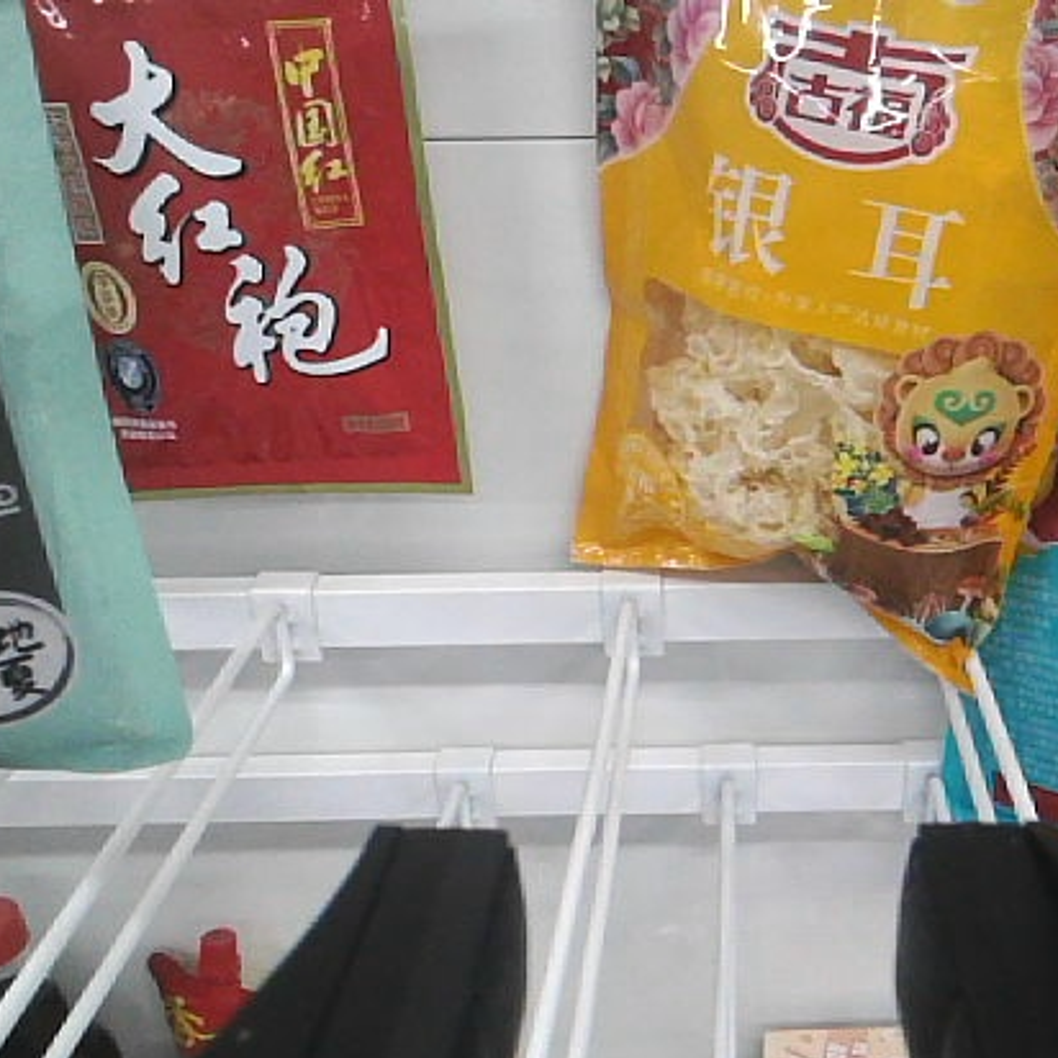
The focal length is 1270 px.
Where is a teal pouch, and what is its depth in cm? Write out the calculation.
Position in the image: (26, 635)
Opposite edges: (38, 98), (38, 766)
Size in pixels = 766 - 98 = 668 px
True size ≈ 13.6 cm
Distance from the camera = focal length * true size / size in pixels = 1270 * 13.6 / 668 = 25.9 cm
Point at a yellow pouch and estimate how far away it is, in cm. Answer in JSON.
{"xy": [853, 301], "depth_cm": 42.0}
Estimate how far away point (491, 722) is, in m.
0.602
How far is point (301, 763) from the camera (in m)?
0.597
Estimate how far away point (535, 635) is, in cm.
54.9
